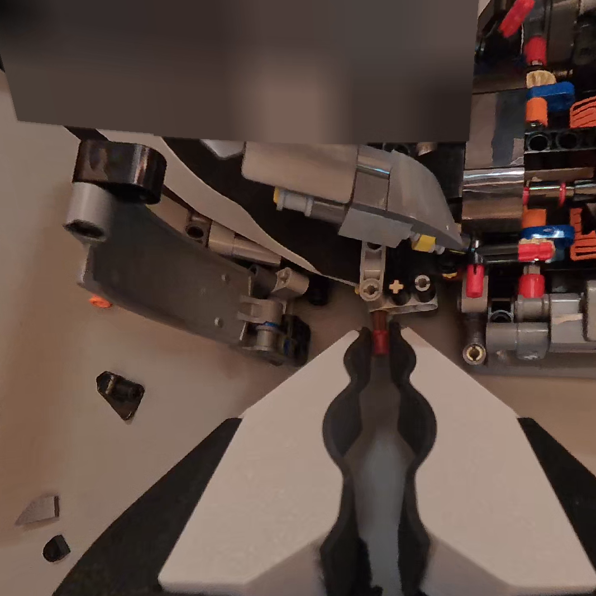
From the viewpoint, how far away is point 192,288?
127 millimetres

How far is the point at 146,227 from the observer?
11.3cm

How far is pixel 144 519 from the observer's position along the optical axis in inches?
2.87

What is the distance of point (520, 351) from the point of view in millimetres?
118

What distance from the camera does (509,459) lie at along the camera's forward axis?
0.245 feet

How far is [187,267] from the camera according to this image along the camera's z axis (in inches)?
4.91

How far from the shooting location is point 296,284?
154 mm

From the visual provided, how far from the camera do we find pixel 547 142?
122 millimetres

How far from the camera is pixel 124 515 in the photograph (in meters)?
0.07

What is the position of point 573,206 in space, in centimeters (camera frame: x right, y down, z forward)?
(7.7, -2.5, 12.0)

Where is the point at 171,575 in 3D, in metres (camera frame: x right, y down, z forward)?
(-0.018, 0.040, 0.063)
